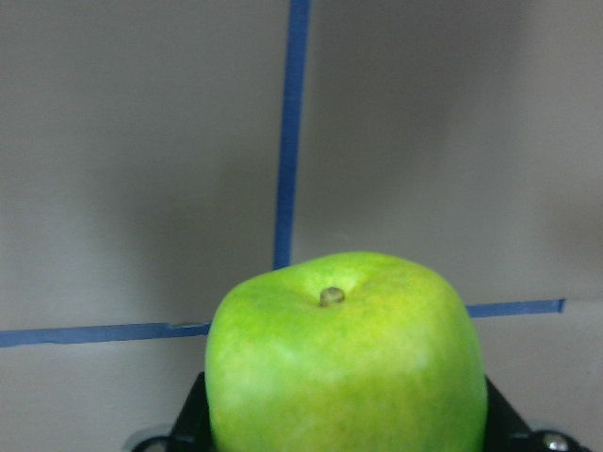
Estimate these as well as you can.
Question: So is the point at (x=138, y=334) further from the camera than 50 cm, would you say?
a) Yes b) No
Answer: b) No

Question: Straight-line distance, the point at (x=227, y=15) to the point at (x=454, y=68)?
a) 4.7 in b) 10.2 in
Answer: a) 4.7 in

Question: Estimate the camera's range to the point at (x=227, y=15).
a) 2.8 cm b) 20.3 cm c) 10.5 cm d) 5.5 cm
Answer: b) 20.3 cm

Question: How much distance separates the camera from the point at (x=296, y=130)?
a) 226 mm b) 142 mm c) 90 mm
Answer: a) 226 mm

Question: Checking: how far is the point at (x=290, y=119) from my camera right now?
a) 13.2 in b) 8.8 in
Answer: b) 8.8 in

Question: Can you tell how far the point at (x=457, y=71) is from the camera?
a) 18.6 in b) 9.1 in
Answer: b) 9.1 in

